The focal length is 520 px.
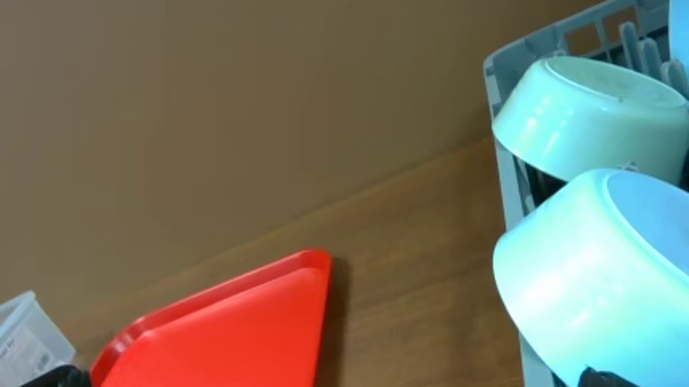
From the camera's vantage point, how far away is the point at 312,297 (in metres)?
0.48

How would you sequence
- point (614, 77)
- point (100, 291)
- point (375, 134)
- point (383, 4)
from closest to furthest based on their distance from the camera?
point (614, 77) → point (383, 4) → point (375, 134) → point (100, 291)

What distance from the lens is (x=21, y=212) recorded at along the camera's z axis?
2.236 feet

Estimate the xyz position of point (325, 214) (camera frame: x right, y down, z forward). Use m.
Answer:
(-0.024, 0.025, 0.632)

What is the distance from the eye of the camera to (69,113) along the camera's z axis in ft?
2.02

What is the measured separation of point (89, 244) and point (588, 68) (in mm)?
639

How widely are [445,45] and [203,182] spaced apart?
33.0 cm

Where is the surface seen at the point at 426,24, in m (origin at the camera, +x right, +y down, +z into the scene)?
(0.086, -0.177, 0.551)

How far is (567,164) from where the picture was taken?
294 millimetres

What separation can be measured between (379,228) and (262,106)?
0.20 m

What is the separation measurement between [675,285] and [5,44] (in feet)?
2.21

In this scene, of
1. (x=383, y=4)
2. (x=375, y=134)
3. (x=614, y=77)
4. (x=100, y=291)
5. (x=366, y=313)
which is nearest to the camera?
(x=614, y=77)

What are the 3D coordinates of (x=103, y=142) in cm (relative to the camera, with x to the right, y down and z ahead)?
(-29.4, -6.3, 62.9)

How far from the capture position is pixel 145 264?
0.71 meters

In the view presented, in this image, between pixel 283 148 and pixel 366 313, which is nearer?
pixel 366 313

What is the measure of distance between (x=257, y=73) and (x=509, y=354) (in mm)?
402

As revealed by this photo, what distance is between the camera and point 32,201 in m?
0.67

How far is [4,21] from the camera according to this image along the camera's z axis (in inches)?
22.49

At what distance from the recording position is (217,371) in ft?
1.51

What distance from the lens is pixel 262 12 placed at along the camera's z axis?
1.813ft

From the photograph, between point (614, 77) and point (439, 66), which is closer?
point (614, 77)

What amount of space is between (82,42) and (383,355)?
1.554ft

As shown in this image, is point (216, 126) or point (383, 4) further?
point (216, 126)
